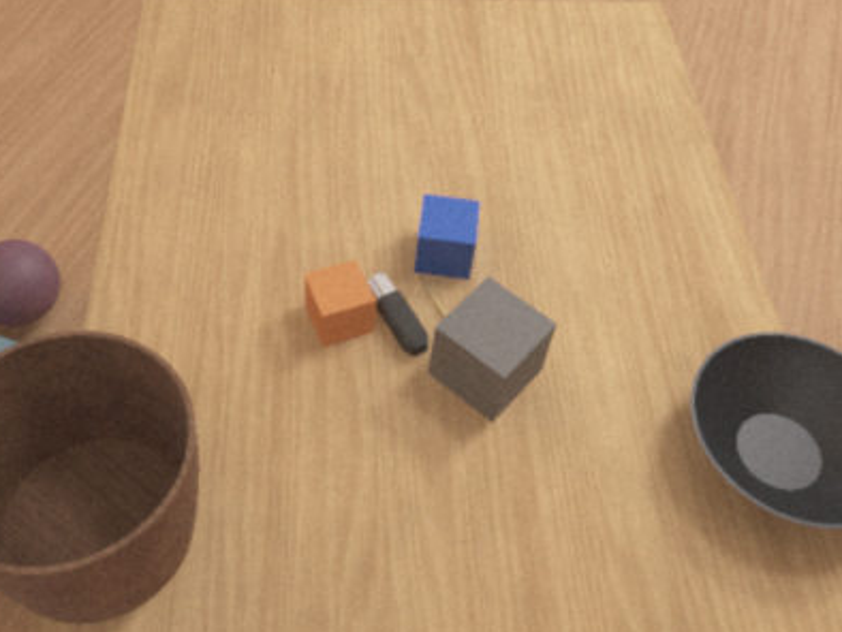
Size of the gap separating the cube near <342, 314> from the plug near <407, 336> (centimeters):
0.6 centimetres
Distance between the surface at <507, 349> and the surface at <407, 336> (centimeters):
6.3 centimetres
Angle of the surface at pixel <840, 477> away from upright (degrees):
50 degrees
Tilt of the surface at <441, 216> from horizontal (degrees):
0 degrees
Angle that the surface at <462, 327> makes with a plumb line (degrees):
89 degrees
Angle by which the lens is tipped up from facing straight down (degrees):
35 degrees
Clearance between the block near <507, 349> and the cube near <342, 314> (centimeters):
3.9 centimetres
